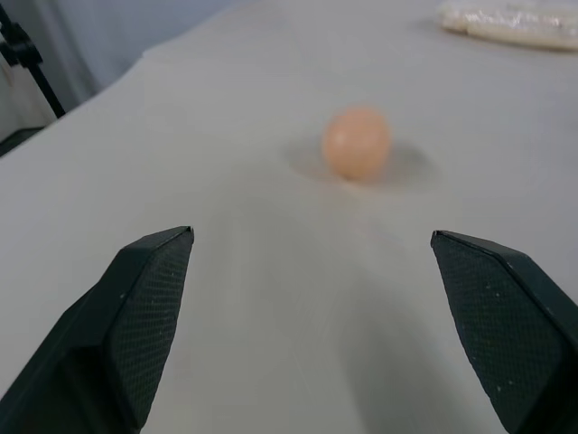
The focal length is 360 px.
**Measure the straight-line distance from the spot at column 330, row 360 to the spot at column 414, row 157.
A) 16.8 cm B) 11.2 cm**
A

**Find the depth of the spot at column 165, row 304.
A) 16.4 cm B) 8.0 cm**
B

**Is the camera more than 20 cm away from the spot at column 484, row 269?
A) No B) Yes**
A

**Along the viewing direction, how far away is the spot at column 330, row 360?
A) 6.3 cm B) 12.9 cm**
B

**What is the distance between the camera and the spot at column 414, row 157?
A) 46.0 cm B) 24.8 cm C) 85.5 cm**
B

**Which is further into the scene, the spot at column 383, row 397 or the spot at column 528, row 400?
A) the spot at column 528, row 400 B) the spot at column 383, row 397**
B

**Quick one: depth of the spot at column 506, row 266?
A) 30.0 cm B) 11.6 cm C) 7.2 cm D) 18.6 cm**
C

